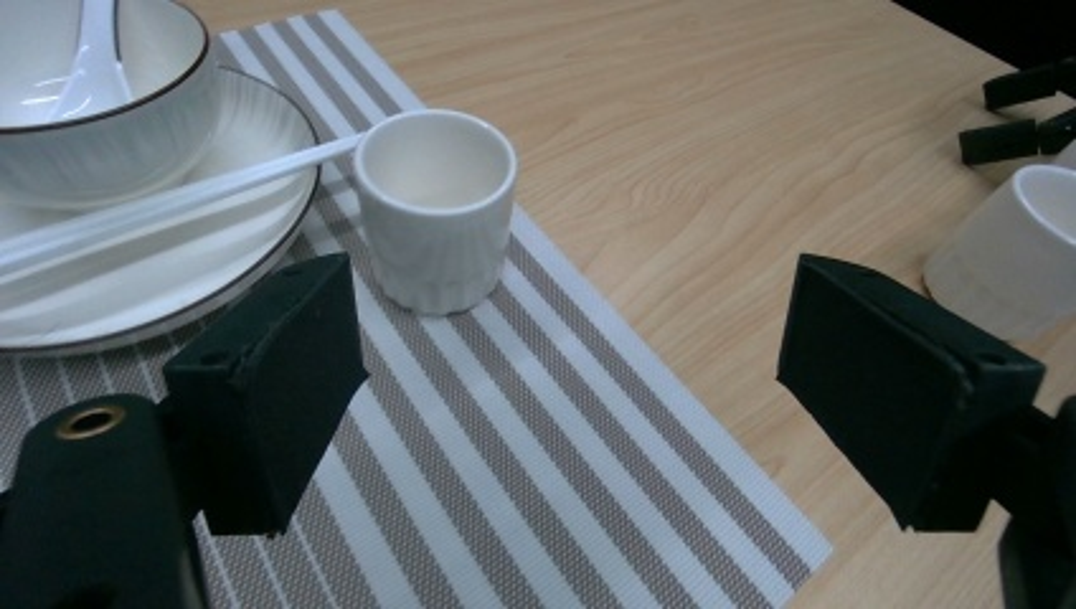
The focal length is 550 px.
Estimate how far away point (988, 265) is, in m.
0.265
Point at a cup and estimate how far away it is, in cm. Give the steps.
Location: (435, 158)
Endpoints: (435, 110), (435, 313)
Span in the image = 313 - 110 = 203 px
True span: about 8.7 cm
Depth = focal length * true span / span in the image = 550 * 8.7 / 203 = 23.6 cm
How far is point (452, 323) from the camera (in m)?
0.254
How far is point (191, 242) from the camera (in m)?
0.252
